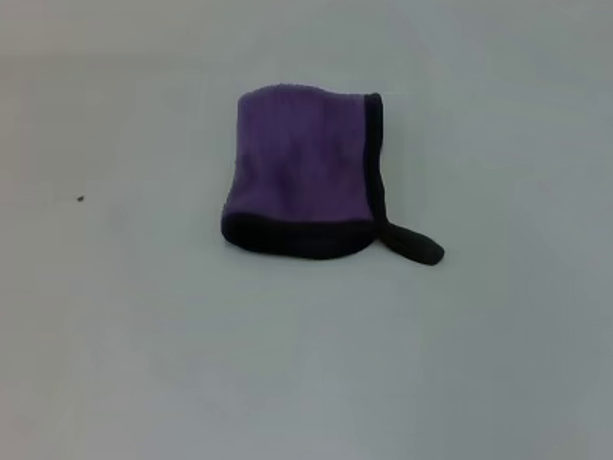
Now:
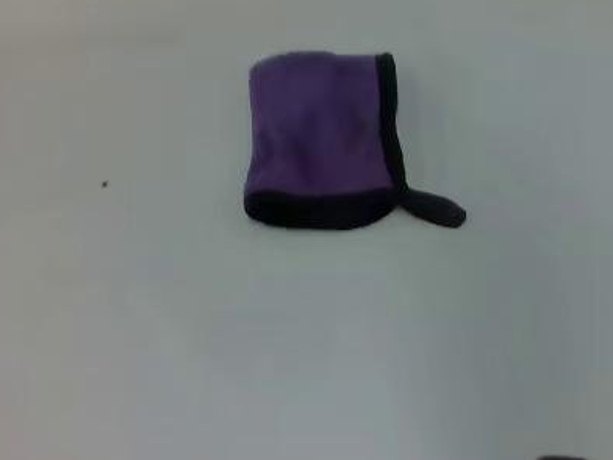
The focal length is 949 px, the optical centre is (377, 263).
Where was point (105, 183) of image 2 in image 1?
[81, 197]
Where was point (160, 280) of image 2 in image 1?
[128, 296]
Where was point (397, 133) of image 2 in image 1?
[381, 171]
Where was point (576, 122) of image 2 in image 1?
[557, 175]
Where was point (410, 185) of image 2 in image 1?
[390, 220]
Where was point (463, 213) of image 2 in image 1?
[441, 251]
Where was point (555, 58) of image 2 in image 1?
[540, 115]
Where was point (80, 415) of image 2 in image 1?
[30, 424]
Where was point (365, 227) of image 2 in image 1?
[342, 258]
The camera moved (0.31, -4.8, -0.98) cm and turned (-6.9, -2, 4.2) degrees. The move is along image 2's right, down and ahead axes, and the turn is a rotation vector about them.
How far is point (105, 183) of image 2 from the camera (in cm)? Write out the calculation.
In image 1: (81, 197)
Lens distortion: small
Without the rotation = (81, 197) rotated by (6.9, 2, -4.2) degrees = (105, 103)
Parallax in y = 103 - 183 = -80 px
Pixels from centre = 103 - 263 = -160 px
Depth = (focal length * move down - pixels from centre * move ahead) / parallax = (949 * (-4.8) - (-160) * (-0.98)) / (-80) = (-4555.2 - 156.8) / (-80) = -4712 / (-80) = 58.9 cm
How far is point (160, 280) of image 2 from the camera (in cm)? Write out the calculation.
In image 1: (128, 296)
Lens distortion: small
Without the rotation = (128, 296) rotated by (6.9, 2, -4.2) degrees = (162, 199)
Parallax in y = 199 - 280 = -81 px
Pixels from centre = 199 - 263 = -64 px
Depth = (focal length * move down - pixels from centre * move ahead) / parallax = (949 * (-4.8) - (-64) * (-0.98)) / (-81) = (-4555.2 - 62.72) / (-81) = -4617.92 / (-81) = 57.0 cm
